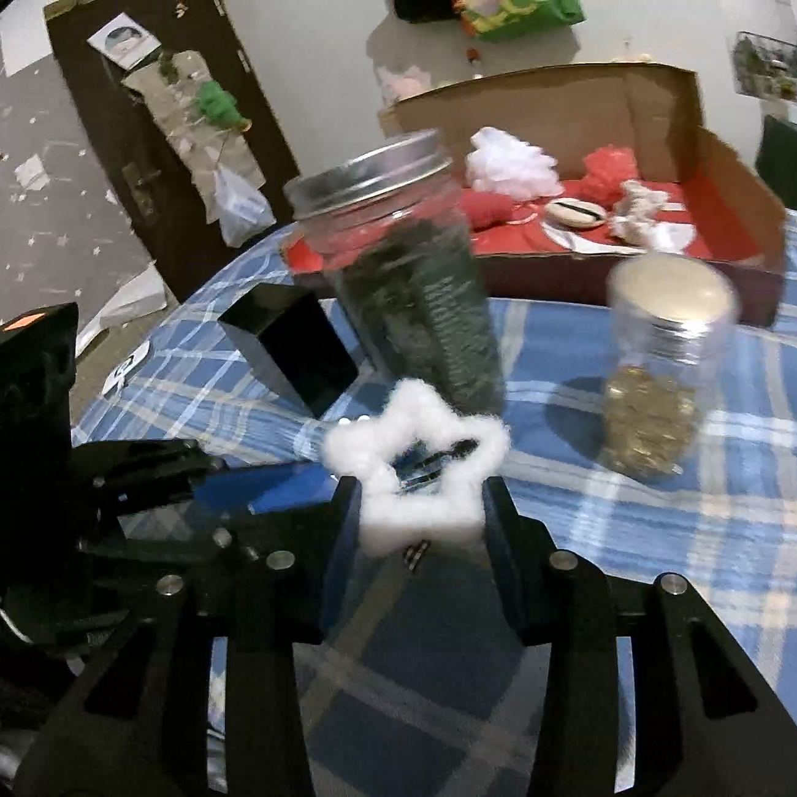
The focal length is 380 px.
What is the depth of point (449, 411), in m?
0.132
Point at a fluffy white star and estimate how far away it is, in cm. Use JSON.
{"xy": [362, 449], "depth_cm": 12.5}
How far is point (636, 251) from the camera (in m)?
0.227
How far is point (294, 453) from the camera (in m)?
0.197
